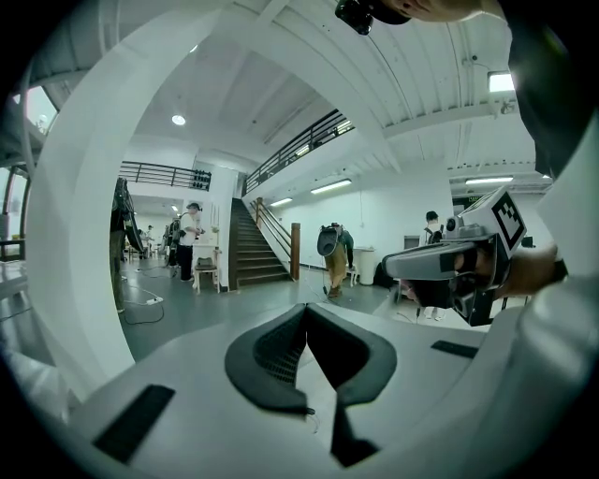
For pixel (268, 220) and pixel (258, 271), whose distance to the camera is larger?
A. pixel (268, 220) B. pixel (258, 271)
A
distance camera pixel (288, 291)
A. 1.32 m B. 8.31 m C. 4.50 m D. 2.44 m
D
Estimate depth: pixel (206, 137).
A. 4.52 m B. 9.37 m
A
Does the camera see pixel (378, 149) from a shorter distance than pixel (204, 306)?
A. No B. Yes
A
